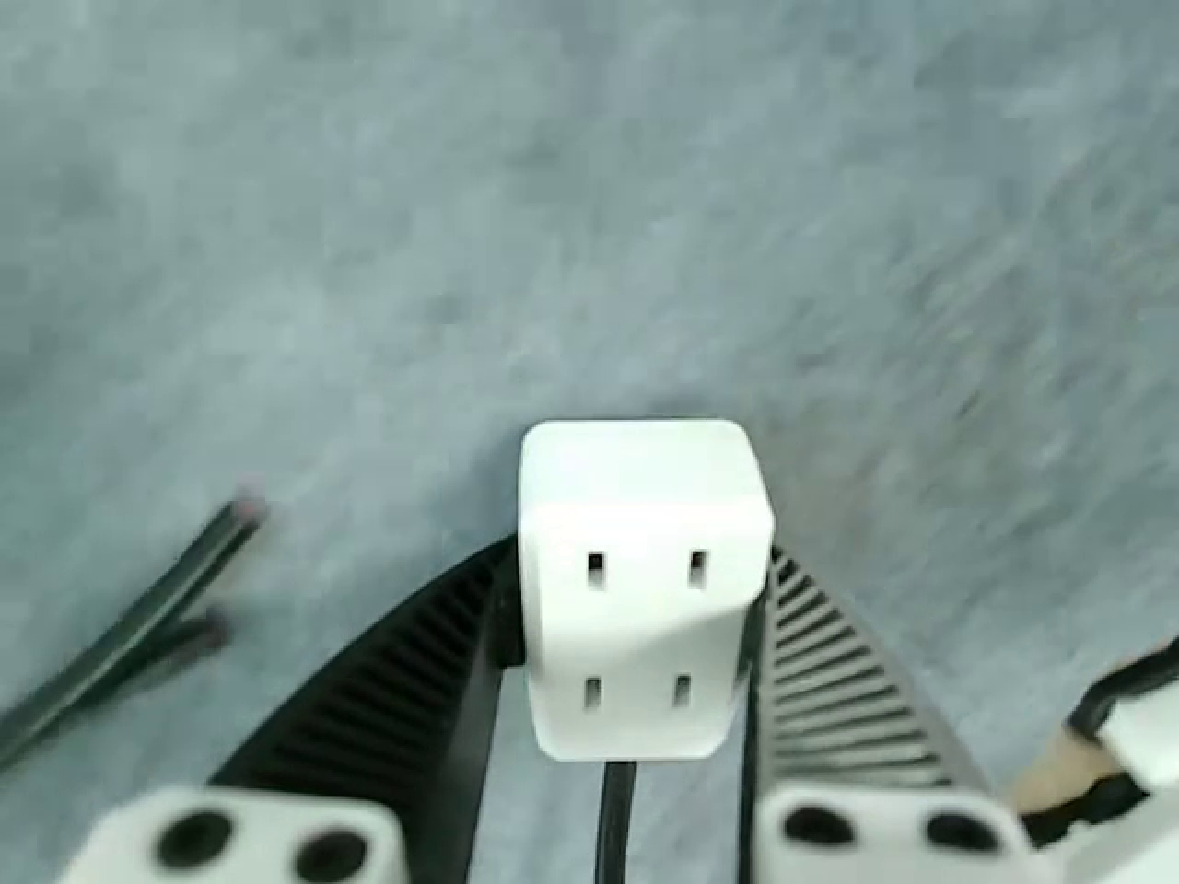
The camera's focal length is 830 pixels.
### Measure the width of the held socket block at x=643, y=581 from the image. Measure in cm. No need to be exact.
~3 cm

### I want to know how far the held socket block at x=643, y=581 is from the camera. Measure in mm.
~105 mm

